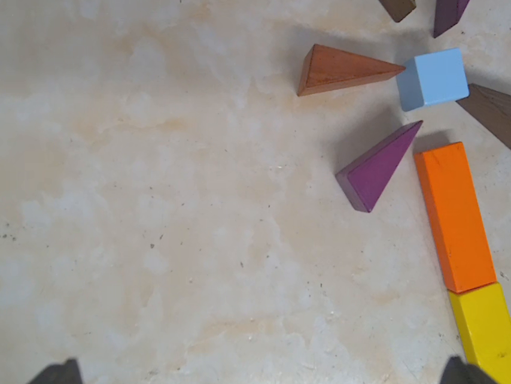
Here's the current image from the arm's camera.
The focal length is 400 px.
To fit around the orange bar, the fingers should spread 32 millimeters.
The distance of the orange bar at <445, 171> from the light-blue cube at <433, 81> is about 56 millimeters.
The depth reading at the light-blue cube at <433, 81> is 246 millimeters.
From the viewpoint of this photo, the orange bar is 261 millimeters away.
